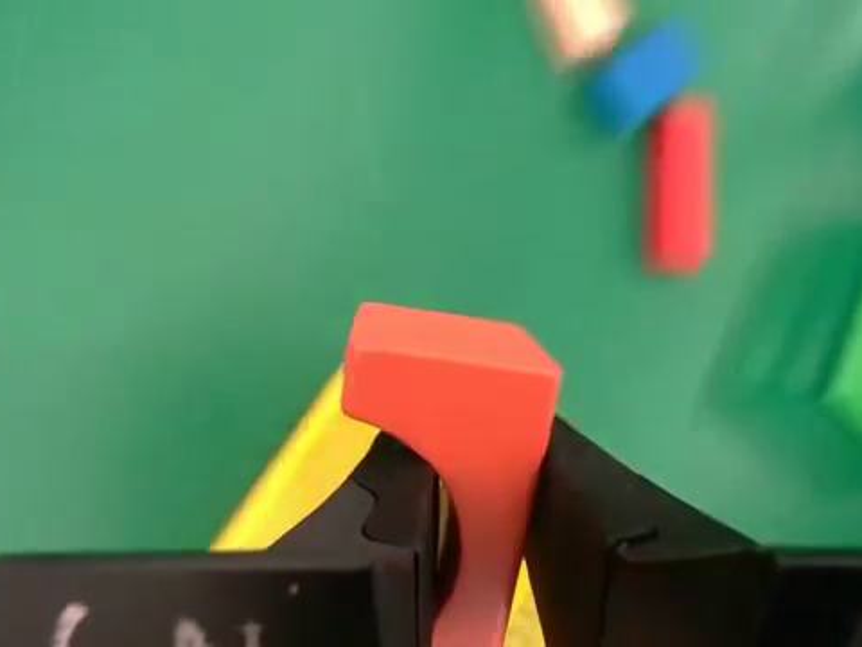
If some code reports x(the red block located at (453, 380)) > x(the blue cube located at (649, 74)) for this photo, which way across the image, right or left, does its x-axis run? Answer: Left
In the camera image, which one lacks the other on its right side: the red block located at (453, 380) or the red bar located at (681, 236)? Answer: The red bar
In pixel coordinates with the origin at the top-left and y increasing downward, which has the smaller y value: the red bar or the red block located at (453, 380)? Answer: The red bar
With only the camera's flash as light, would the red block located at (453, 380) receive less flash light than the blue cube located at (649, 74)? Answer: No
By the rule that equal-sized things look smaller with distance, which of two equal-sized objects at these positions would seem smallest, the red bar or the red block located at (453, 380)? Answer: The red bar
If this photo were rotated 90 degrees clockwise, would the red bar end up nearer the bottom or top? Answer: Bottom
